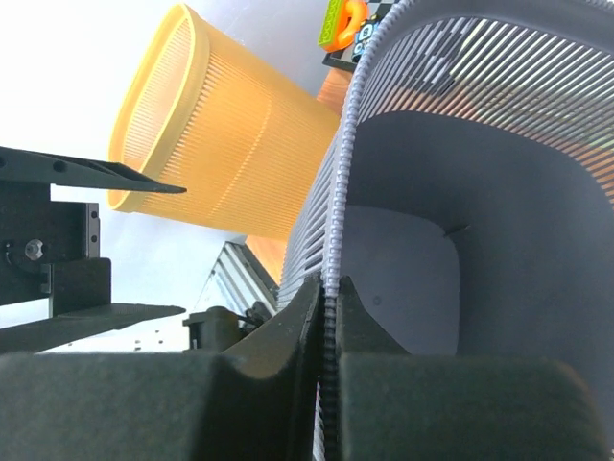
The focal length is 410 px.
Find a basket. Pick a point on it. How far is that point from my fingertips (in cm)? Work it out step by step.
Where the fingertips would meet: pixel (331, 282), depth: about 14.9 cm
Basket: pixel (224, 132), depth: about 46.1 cm
Ahead = object depth - fingertip depth = 46.1 - 14.9 = 31.2 cm
Right of the fingertips: about -13.3 cm
Down from the fingertips: about -12.7 cm
Straight-line distance = sqrt(ahead^2 + right^2 + down^2) = sqrt(31.2^2 + (-13.3)^2 + (-12.7)^2) = 36.2 cm
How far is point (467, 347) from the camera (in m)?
0.279
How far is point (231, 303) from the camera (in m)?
0.820
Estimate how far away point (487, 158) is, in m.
0.259
